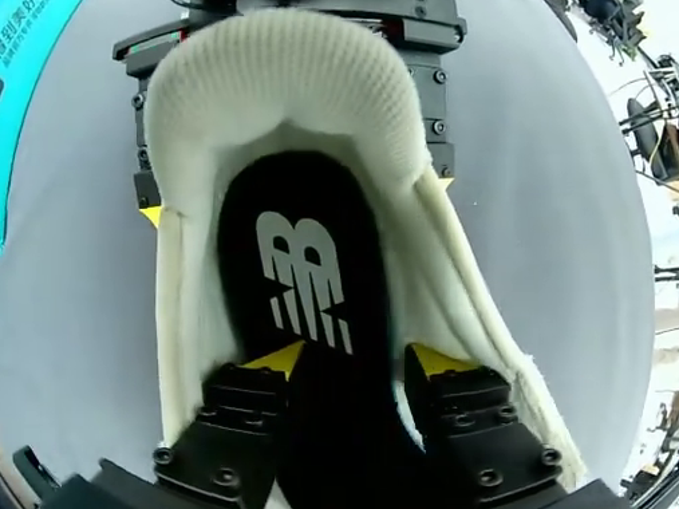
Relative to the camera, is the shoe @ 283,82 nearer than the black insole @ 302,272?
Yes.

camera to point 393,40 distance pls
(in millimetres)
75

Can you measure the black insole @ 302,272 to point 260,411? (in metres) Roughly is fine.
0.05

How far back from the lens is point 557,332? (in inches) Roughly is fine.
6

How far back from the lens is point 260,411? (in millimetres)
68

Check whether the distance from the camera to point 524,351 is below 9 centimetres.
No.

